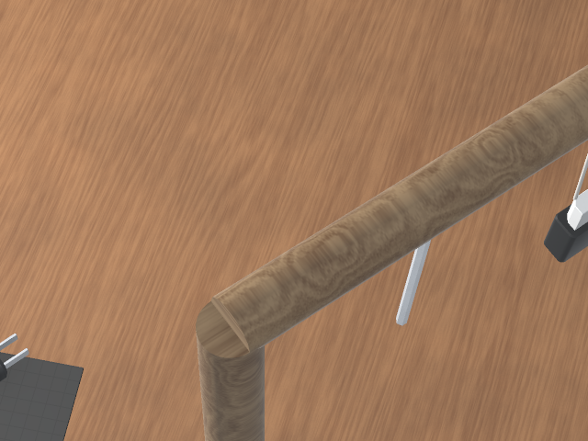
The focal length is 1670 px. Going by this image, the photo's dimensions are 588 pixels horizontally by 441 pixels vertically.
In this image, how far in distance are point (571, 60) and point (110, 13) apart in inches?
12.72

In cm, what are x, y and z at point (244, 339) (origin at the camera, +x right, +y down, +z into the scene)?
(-1.7, 4.0, 56.7)

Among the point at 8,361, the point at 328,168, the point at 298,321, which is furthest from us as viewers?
the point at 328,168

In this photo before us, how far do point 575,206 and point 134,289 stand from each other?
43.3 centimetres

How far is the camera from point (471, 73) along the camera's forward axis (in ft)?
3.78

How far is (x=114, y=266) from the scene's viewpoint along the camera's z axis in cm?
107.4

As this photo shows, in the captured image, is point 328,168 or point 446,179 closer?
point 446,179

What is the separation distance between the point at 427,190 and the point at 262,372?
8.8 centimetres

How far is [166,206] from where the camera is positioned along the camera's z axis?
3.597ft

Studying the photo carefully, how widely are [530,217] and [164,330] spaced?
25.1 centimetres

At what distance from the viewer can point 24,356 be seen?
1.03m

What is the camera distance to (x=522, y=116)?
0.61 meters

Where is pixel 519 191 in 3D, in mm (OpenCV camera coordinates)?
(149, -19, 1106)

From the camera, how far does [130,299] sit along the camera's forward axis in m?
1.06

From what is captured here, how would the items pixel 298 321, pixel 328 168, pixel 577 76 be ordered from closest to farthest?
pixel 298 321, pixel 577 76, pixel 328 168

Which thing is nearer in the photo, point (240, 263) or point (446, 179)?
point (446, 179)

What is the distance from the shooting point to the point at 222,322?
57.5 cm

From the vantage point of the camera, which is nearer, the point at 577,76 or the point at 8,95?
the point at 577,76

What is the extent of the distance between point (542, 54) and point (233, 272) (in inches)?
10.71

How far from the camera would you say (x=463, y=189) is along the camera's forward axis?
23.29 inches

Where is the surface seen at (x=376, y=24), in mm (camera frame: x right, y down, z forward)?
(58, -137, 1170)

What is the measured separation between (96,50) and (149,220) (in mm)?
141

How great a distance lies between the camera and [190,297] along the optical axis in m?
1.06
